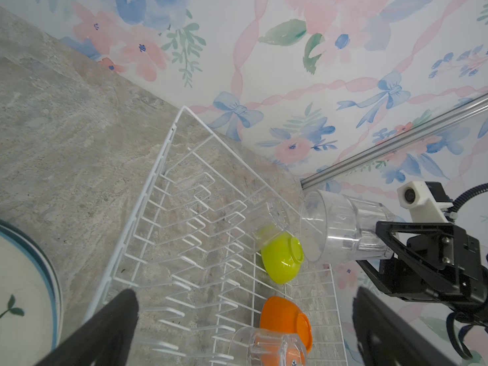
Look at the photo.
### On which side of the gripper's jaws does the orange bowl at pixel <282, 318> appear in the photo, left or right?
right

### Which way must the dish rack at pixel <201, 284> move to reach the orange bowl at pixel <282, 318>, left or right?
right

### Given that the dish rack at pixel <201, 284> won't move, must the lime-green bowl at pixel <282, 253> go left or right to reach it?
left

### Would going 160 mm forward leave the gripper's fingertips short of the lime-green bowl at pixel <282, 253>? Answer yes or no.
yes

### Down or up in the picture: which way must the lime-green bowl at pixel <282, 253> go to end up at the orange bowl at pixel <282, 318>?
down

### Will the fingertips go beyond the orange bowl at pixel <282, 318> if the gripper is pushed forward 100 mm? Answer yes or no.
no

